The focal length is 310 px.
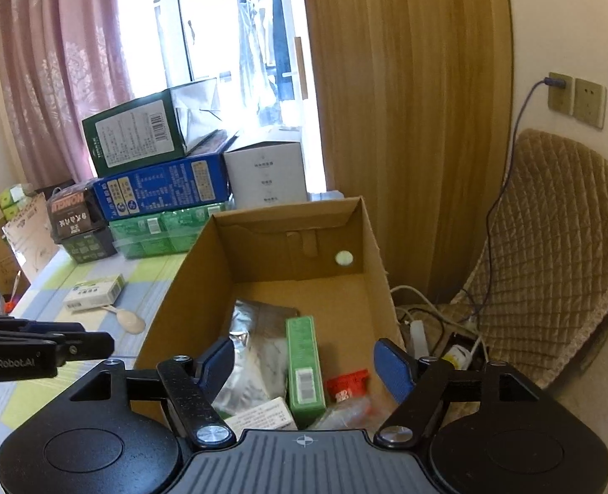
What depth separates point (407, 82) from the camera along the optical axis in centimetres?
60.2

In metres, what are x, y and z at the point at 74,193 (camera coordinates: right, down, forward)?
(-0.490, -0.124, 0.537)

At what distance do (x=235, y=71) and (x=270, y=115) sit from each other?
0.395 metres

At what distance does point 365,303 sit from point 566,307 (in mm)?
401

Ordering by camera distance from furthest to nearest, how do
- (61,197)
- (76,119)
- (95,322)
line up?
(76,119) > (61,197) > (95,322)

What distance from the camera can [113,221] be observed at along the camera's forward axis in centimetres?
55.7

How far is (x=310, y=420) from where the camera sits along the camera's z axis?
25.5cm

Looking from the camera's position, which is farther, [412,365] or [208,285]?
[208,285]

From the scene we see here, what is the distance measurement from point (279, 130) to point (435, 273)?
0.631 m

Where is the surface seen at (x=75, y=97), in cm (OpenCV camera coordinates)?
(-120.8, -82.3, 120.4)

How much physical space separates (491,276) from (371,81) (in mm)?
552

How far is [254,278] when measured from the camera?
19.17 inches

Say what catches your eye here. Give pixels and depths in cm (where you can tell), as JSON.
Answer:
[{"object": "silver foil pouch", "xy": [254, 342], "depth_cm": 31.6}, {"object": "green carton", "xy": [302, 368], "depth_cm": 28.5}, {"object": "open brown cardboard box", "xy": [359, 229]}]

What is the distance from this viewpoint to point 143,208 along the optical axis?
0.543m

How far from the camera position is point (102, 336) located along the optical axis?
0.148 m

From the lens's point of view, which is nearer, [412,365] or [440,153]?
[412,365]

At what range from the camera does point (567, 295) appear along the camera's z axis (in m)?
0.423

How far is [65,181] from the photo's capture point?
57.43 inches
